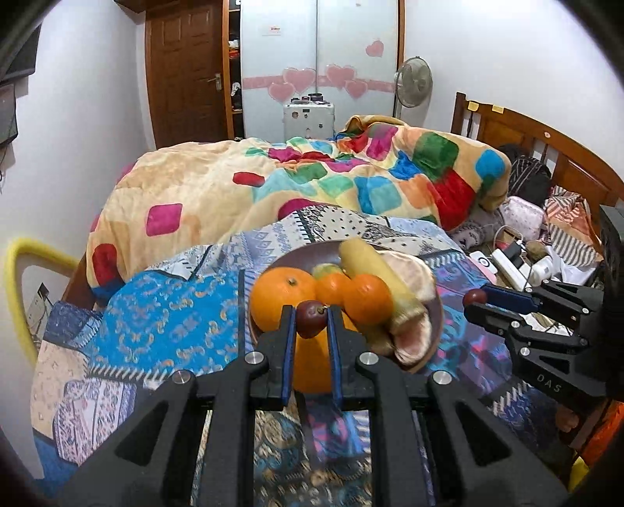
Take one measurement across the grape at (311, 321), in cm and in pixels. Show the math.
Physical size ≈ 1.9 cm
Edge pixels: (311, 300), (311, 338)
Size in the image = 338 − 300 = 38 px
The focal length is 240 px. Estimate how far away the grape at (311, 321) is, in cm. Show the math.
Distance = focal length × physical size ÷ size in the image = 240 × 1.9 ÷ 38 = 12.0 cm
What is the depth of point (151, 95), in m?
1.670
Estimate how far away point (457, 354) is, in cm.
19.1
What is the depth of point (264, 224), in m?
0.438
